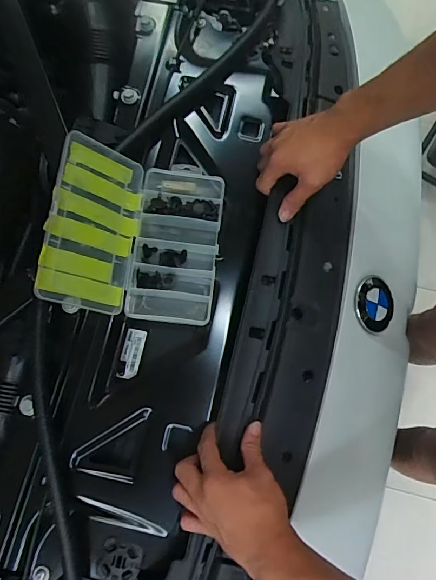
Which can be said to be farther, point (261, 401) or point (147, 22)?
point (147, 22)

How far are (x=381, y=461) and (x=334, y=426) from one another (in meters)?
0.062

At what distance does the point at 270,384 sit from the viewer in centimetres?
49.7

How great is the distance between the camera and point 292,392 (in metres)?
0.501

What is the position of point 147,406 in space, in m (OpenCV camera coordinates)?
(-0.086, 0.142, 0.510)

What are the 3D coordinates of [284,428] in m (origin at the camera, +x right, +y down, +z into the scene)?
(0.077, 0.159, 0.485)

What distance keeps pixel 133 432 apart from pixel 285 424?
17.9 centimetres

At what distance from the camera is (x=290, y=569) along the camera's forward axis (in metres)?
0.346

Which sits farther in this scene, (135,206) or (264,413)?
(135,206)

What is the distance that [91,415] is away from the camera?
0.498 meters

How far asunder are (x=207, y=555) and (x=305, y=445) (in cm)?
15.8

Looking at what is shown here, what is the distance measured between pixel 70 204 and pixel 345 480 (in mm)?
438

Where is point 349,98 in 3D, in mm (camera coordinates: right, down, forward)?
(144, -210, 462)

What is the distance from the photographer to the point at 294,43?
0.611 metres

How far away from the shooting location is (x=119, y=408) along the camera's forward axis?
0.506m

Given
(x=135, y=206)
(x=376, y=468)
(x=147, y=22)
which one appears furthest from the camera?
(x=147, y=22)

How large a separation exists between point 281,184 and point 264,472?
0.332m

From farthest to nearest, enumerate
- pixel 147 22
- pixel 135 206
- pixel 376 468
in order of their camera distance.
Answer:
pixel 147 22, pixel 135 206, pixel 376 468

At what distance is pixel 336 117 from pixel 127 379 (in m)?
0.395

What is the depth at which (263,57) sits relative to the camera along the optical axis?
63.7 cm

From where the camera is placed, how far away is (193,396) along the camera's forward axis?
0.525 meters

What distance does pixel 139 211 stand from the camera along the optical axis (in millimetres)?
537
